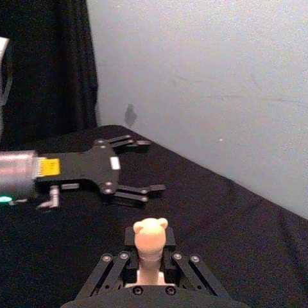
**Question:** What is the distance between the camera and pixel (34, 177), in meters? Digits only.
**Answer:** 0.273

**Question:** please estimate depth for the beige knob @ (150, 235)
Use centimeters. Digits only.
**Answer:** 13.3

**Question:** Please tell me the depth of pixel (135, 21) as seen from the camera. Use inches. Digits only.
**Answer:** 25.1

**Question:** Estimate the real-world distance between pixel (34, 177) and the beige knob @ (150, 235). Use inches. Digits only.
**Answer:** 7.6

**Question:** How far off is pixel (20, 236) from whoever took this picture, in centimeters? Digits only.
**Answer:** 36.8

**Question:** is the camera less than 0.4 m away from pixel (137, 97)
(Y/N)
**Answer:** N

